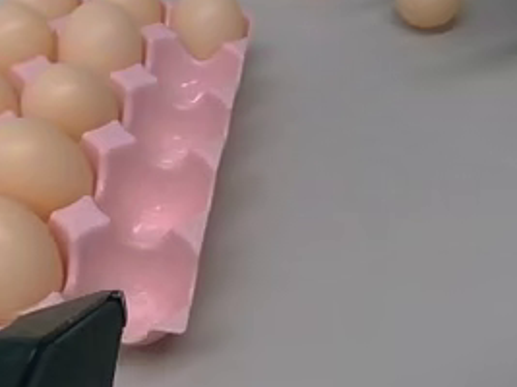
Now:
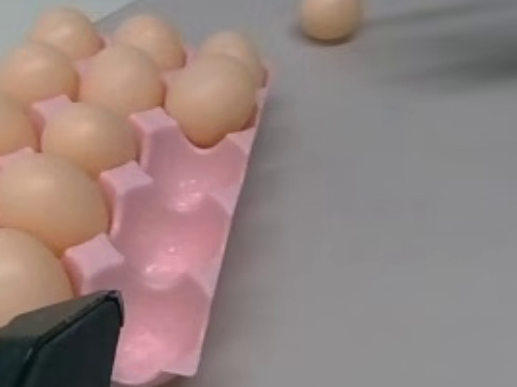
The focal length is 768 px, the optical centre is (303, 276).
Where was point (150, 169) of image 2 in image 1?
[132, 127]
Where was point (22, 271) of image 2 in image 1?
[8, 237]
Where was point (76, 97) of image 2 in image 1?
[55, 58]
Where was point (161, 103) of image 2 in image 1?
[141, 59]
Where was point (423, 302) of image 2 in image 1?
[411, 250]
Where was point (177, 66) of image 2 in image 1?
[156, 20]
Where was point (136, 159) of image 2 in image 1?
[118, 118]
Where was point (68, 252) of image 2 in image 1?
[54, 216]
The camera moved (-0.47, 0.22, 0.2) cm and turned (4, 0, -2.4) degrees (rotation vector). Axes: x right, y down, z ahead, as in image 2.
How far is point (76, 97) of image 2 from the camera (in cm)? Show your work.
Same point in image 1: (55, 58)
Lens distortion: small
Without the rotation = (55, 58) rotated by (-4, 0, 2.4) degrees = (67, 105)
Shift in x = 67 - 76 = -9 px, too small to triangulate
Estimated depth ≈ 35.8 cm
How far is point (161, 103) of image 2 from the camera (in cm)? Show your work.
Same point in image 1: (141, 59)
Lens distortion: small
Without the rotation = (141, 59) rotated by (-4, 0, 2.4) degrees = (152, 109)
Shift in x = 152 - 161 = -9 px, too small to triangulate
Estimated depth ≈ 35.7 cm
